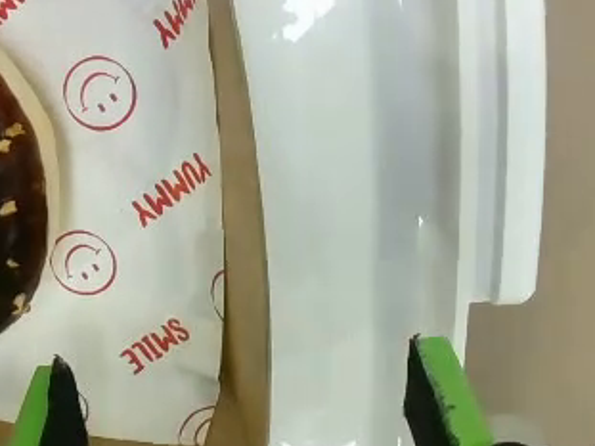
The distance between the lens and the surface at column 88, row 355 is 0.176 m.
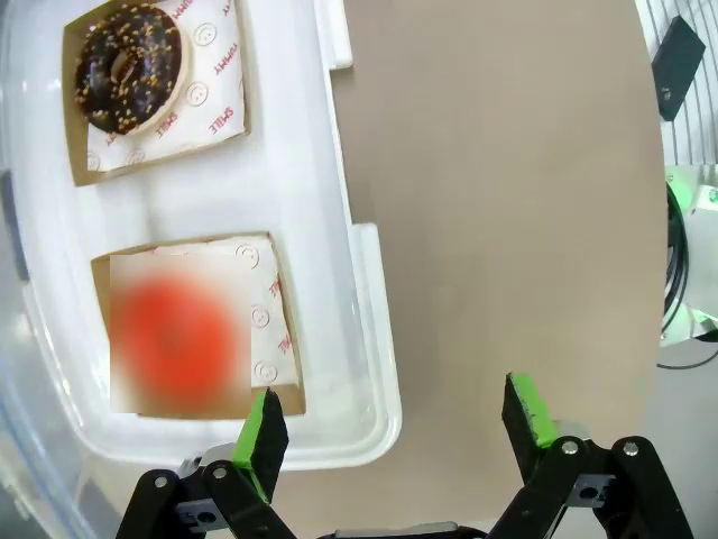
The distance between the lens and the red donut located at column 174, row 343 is 0.261 m.
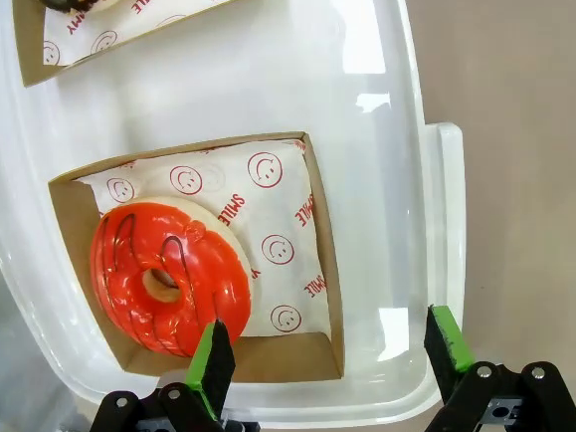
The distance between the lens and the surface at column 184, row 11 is 0.150 m.
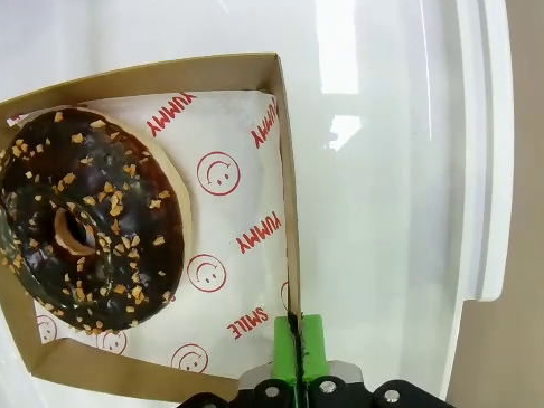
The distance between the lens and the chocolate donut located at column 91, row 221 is 0.134 m.
